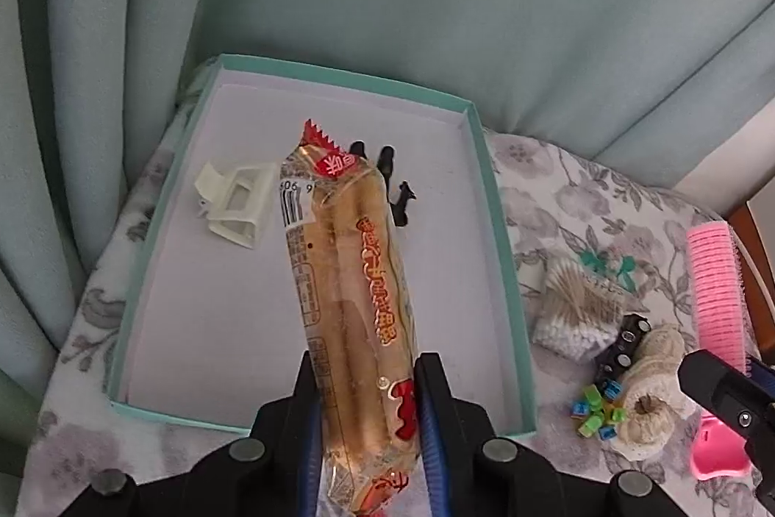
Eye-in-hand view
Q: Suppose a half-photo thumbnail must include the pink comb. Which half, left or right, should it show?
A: right
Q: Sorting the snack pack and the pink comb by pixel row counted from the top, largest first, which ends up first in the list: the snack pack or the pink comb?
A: the pink comb
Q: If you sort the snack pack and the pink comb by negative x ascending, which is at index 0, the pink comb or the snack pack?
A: the pink comb
